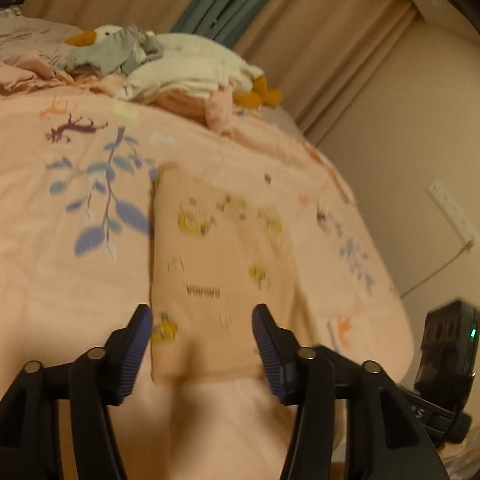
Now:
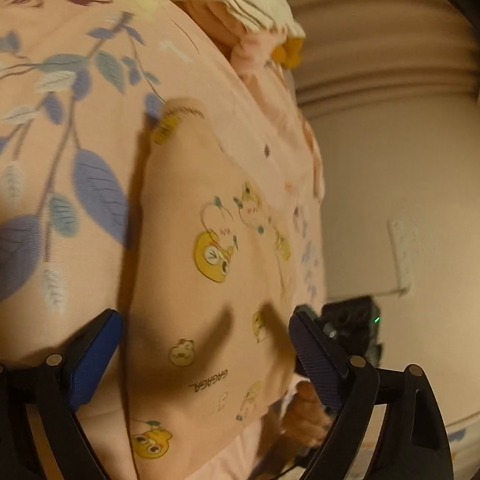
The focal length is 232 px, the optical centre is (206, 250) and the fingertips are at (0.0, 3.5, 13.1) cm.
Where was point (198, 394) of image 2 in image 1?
[193, 299]
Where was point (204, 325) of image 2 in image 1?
[188, 254]
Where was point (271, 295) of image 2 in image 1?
[263, 258]
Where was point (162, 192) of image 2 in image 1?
[159, 205]
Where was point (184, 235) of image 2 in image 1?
[172, 217]
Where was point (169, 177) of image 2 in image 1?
[161, 197]
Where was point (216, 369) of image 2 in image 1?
[206, 285]
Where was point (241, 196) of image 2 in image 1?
[223, 202]
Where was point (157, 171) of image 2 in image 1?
[157, 200]
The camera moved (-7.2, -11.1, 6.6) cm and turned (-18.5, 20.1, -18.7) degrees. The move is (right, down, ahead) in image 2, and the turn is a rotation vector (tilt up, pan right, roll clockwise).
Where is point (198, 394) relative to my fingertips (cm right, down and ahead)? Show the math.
Same point in image 1: (193, 299)
Lens distortion: too large to triangulate
Depth by eye ≈ 11.5 cm
Right of the camera ≈ -0.5 cm
Down from the camera ≈ 8.4 cm
From the fingertips = (right, down, depth) - fingertips = (-0.5, 8.4, 11.5) - (0.0, 3.5, 13.1) = (-0.5, 4.9, -1.6) cm
Between the fingers? no
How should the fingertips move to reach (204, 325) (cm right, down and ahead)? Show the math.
Same point in image 1: (188, 254)
Lens distortion: small
Without the rotation = (188, 254) rotated by (18.5, -20.1, 18.7) degrees = (111, 152)
Parallax in y = 152 - 325 = -173 px
Pixels from centre = 152 - 250 = -98 px
Depth = (focal length · move down - pixels from centre · move ahead) / parallax = (232 · (-11.1) - (-98) · 6.6) / (-173) = (-2575.2 - (-646.8)) / (-173) = -1928.4 / (-173) = 11.1 cm
Right of the camera ≈ -0.1 cm
Down from the camera ≈ 3.8 cm
From the fingertips = (right, down, depth) - fingertips = (-0.1, 3.8, 11.1) - (0.0, 3.5, 13.1) = (-0.1, 0.3, -2.0) cm
Between the fingers? yes
